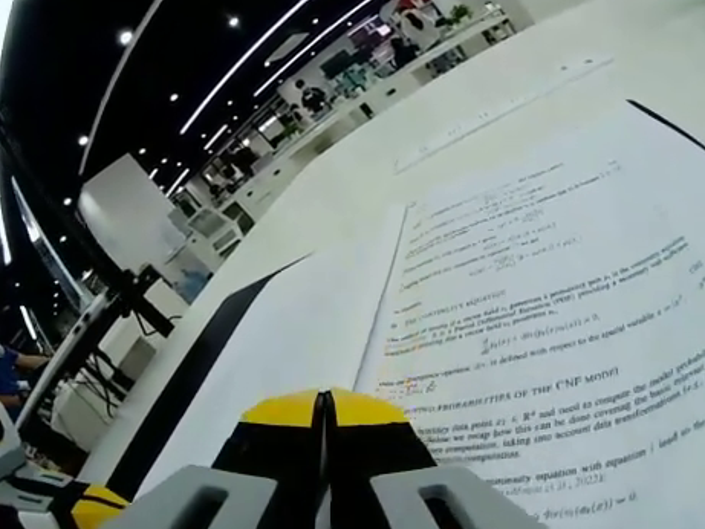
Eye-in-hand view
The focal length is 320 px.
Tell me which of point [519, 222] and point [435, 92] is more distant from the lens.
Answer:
point [435, 92]
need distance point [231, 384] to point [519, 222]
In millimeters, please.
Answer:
219 millimeters
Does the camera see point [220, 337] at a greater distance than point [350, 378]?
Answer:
yes
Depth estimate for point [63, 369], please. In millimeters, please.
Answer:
301 millimeters
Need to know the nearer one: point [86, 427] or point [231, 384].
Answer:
point [231, 384]
